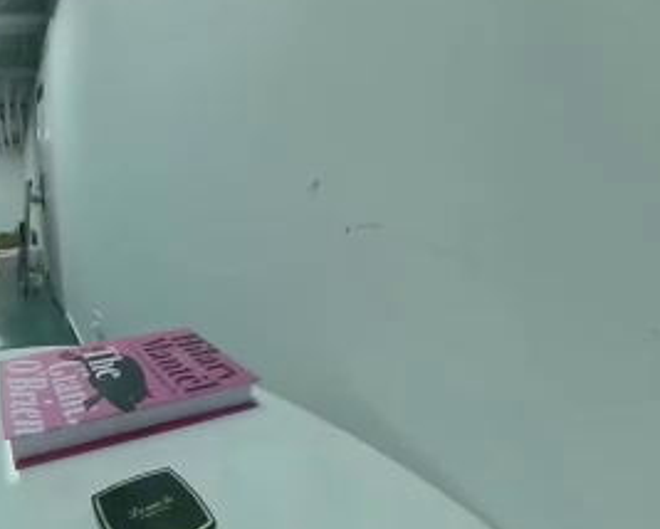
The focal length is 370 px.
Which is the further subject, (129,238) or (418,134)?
(129,238)

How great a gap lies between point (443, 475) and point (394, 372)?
0.328 ft

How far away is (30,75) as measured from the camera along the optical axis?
307.5 cm

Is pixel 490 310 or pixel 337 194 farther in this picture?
pixel 337 194

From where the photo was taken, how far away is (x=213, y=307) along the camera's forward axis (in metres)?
0.598

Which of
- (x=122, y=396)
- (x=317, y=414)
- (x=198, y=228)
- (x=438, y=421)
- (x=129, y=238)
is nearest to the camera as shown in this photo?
(x=122, y=396)

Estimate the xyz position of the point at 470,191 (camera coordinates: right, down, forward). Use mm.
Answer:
(107, -57, 316)

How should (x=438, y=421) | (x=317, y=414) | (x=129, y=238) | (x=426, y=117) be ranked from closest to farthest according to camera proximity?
(x=438, y=421) → (x=426, y=117) → (x=317, y=414) → (x=129, y=238)

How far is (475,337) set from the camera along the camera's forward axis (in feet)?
0.994

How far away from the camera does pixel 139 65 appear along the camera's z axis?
2.779 ft

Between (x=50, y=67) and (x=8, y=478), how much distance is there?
3.018 meters

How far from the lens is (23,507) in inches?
6.04

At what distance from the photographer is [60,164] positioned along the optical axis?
189.3 centimetres

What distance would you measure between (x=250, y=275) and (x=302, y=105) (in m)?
0.222

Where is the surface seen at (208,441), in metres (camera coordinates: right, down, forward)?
(-0.097, 0.149, 0.286)

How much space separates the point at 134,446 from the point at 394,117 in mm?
368

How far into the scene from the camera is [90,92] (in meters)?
1.273

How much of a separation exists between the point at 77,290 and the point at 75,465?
1906 millimetres

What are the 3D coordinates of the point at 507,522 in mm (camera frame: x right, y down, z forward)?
(153, 176, 254)

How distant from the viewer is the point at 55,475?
19.2cm

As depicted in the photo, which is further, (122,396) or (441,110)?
(441,110)

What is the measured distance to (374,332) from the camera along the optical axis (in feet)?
1.220

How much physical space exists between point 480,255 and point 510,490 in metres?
0.172
